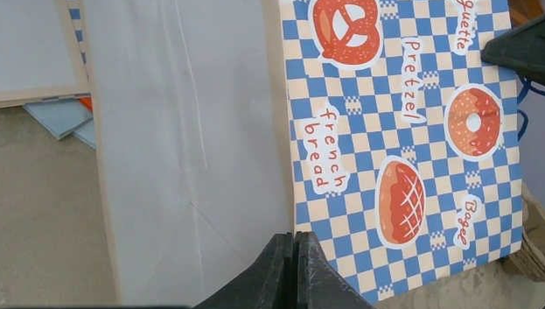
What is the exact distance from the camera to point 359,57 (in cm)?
22.5

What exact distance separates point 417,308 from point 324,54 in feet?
1.144

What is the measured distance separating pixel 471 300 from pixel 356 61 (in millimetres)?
411

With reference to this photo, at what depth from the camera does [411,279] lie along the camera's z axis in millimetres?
219

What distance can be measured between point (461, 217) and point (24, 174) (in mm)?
333

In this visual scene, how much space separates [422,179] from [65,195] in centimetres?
28.2

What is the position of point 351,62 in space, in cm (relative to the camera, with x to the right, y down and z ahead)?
(4.7, -5.4, 22.3)

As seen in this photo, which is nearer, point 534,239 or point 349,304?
point 349,304

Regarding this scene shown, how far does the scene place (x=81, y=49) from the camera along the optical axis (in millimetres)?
366

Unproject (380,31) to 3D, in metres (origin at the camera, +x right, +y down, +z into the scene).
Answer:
(0.067, -0.076, 0.230)

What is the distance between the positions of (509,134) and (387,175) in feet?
0.338

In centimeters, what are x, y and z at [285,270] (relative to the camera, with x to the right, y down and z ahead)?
(0.4, 3.2, 10.3)

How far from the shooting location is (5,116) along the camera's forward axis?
1.103 ft

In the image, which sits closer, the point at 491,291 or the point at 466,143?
the point at 466,143

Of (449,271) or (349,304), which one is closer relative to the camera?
(349,304)

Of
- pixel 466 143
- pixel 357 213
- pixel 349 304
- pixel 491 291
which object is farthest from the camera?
pixel 491 291

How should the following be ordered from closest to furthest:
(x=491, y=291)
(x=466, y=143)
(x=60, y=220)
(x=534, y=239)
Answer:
(x=466, y=143)
(x=60, y=220)
(x=491, y=291)
(x=534, y=239)

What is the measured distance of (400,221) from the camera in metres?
0.221

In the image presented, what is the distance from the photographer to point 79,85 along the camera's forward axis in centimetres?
34.9

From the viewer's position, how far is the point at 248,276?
96 millimetres

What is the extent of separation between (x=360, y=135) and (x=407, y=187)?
0.045 metres

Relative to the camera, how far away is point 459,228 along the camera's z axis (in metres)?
0.232

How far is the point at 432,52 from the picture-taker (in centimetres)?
23.7
